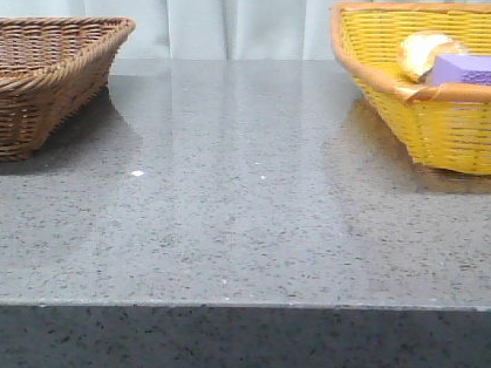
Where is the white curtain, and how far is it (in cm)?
(183, 0), 79.8 cm
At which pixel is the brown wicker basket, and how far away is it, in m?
(68, 60), 0.669 m
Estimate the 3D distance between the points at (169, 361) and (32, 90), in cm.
20.5
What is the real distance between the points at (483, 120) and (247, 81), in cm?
54.8
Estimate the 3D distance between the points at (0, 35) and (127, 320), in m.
0.541
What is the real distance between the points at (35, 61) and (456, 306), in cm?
57.6
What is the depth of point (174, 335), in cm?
25.7
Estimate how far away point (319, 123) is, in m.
0.859
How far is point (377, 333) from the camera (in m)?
0.253
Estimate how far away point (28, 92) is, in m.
0.364
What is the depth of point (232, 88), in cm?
87.4
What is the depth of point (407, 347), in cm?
25.7
